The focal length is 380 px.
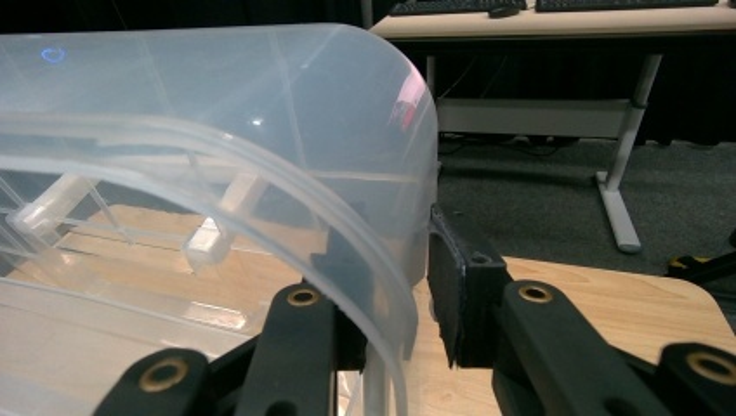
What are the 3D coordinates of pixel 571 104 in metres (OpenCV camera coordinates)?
(0.814, -0.411, 1.493)

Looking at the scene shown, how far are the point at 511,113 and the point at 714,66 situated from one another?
92.0 cm

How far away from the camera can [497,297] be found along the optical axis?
0.243ft

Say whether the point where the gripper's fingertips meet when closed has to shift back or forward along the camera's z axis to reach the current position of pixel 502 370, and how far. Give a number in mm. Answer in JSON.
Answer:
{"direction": "back", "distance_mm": 42}

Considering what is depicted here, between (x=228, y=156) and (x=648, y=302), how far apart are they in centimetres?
44.1

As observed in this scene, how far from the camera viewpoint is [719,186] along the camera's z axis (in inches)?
62.33

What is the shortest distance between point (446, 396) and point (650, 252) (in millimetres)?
1374

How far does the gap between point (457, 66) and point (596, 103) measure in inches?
24.17

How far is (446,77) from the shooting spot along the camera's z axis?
1.80m

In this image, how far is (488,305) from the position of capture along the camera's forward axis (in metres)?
0.07

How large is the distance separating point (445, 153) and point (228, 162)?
2.02 meters

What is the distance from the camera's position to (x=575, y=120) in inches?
59.78

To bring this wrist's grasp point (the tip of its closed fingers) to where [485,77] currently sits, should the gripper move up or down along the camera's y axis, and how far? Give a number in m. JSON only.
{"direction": "up", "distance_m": 0.628}

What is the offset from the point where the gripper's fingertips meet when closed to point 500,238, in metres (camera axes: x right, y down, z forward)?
(0.499, 0.110, 1.323)

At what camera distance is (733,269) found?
1040 mm

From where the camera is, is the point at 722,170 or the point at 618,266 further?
the point at 722,170

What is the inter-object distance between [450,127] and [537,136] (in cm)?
58.7

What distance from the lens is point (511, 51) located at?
1003mm

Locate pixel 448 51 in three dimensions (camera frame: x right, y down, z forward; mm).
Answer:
(220, -426, 1020)

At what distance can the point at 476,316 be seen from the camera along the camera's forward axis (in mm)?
75

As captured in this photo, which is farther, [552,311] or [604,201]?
[604,201]

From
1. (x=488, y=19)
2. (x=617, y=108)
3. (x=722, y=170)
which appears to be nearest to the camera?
(x=488, y=19)

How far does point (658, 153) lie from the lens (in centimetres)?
182.4

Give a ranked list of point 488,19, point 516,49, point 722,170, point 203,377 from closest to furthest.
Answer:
point 203,377 < point 516,49 < point 488,19 < point 722,170

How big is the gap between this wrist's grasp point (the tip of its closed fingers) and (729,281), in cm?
149.9

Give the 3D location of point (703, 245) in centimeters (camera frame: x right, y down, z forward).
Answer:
(119.1, 13.2, 132.5)

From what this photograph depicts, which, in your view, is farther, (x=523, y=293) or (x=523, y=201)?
(x=523, y=201)
